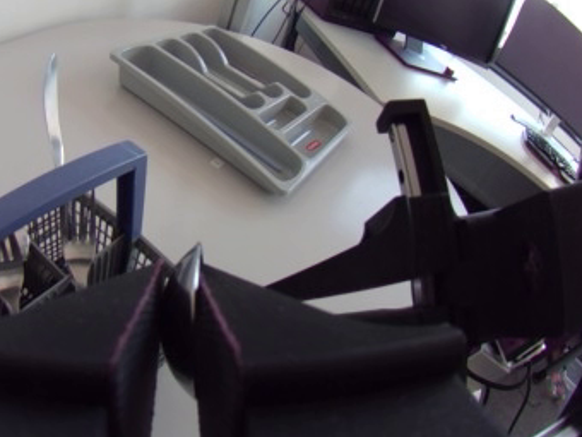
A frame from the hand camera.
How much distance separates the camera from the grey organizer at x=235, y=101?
0.571 m.

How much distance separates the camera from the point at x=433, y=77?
1.298 m.

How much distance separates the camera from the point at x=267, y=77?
0.729 m.

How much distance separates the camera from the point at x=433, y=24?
1.176 m.

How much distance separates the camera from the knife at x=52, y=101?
0.243 m.

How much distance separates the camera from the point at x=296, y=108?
0.667 m.

